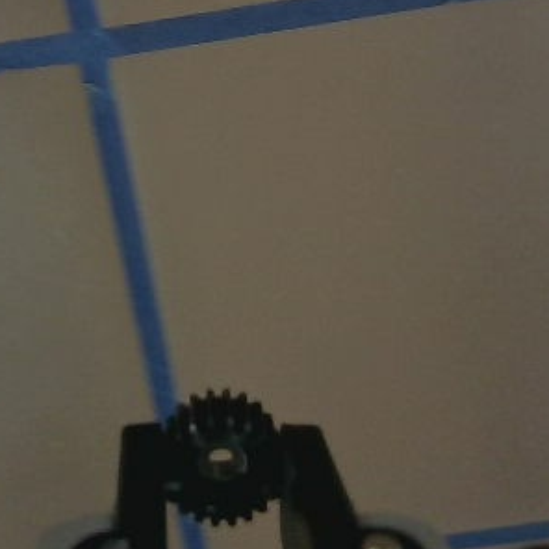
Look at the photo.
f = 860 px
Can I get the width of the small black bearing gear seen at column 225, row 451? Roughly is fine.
2 cm

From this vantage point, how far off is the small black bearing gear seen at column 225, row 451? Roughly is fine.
16 cm

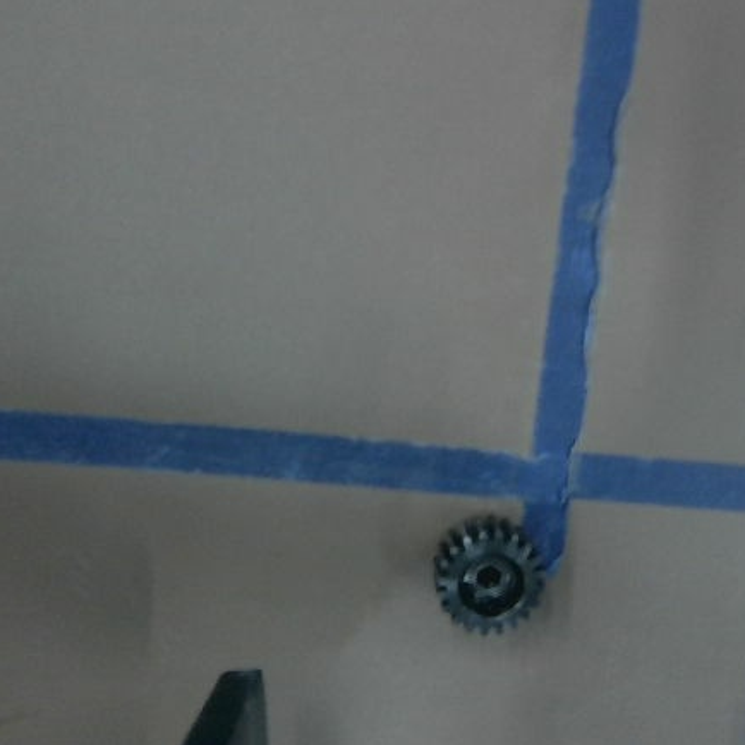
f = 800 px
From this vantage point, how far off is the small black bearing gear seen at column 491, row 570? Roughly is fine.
16 cm

